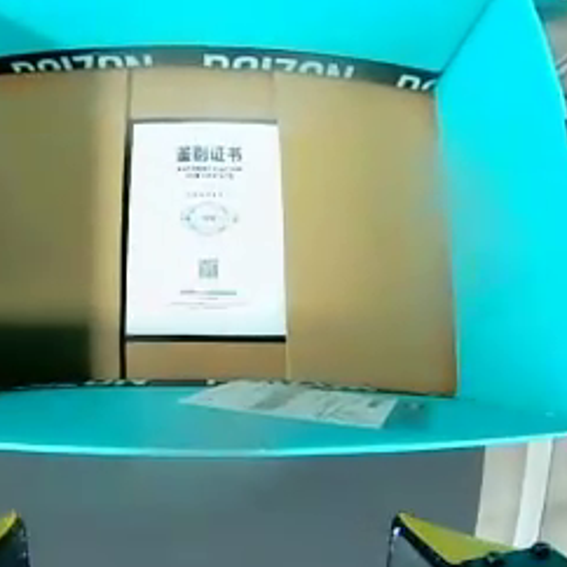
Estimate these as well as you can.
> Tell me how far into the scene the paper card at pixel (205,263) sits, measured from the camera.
The paper card at pixel (205,263) sits about 34.6 centimetres away.
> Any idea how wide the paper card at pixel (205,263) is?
About 11.1 centimetres.
